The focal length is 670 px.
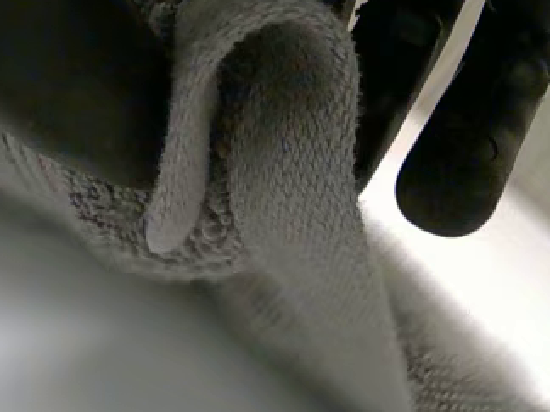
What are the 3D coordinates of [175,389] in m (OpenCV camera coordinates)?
(-0.028, 0.053, 0.188)

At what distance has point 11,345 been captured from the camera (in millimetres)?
170

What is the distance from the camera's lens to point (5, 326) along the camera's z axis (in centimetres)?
17.3

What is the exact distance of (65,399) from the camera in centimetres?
16.7

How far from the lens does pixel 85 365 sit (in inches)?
6.99

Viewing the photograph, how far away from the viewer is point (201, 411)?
0.187m

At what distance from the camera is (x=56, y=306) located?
0.186 m

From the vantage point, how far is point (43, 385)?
0.547 feet

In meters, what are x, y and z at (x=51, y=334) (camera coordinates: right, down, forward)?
(-0.061, 0.035, 0.179)

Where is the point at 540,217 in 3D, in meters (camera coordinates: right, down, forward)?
(0.229, 0.011, 0.589)

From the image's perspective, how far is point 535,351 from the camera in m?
0.385

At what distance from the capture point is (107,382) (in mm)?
178
